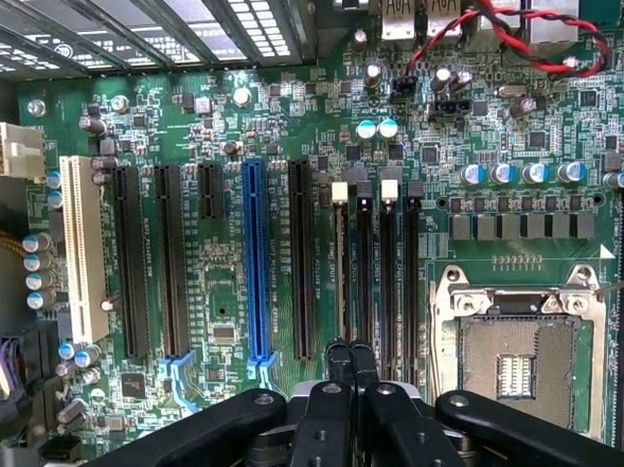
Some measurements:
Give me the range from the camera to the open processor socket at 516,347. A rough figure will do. 19 centimeters.
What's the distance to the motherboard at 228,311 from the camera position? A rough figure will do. 20 centimeters.
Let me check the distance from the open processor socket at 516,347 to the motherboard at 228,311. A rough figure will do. 13 centimeters.
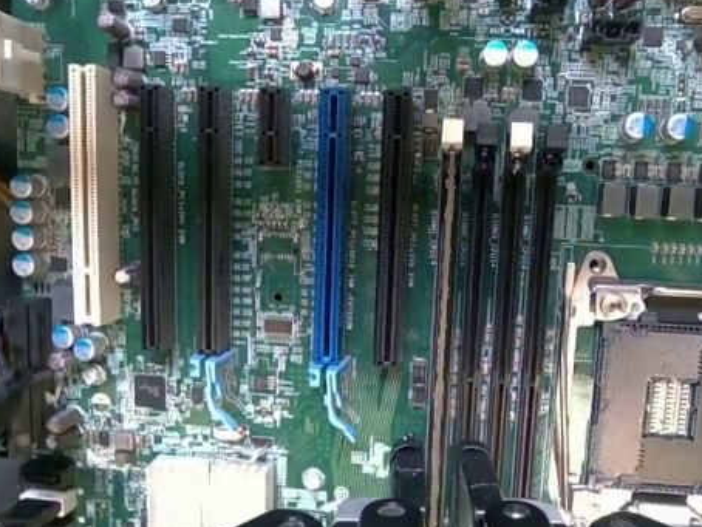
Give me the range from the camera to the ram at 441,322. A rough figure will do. 20 centimeters.
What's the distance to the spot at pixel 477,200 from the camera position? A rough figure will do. 20 centimeters.
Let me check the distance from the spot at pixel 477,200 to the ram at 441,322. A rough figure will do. 4 centimeters.
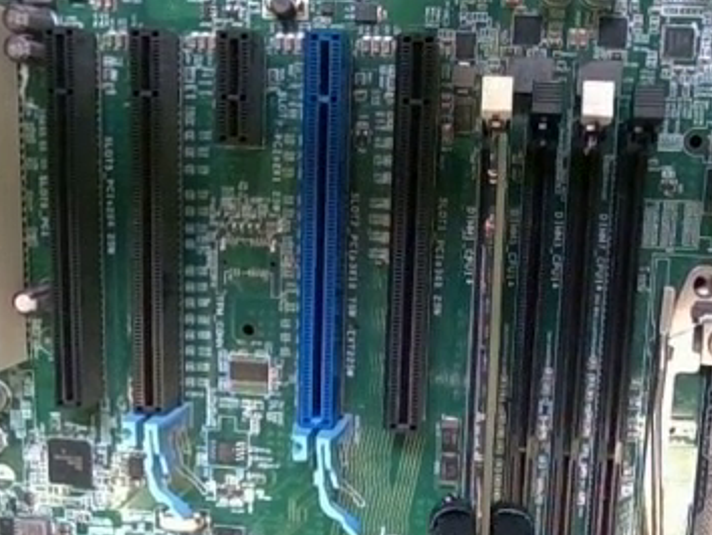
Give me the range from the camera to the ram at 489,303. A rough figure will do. 18 centimeters.
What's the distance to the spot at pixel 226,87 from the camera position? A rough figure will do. 18 centimeters.
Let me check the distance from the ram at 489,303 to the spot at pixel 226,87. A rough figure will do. 8 centimeters.
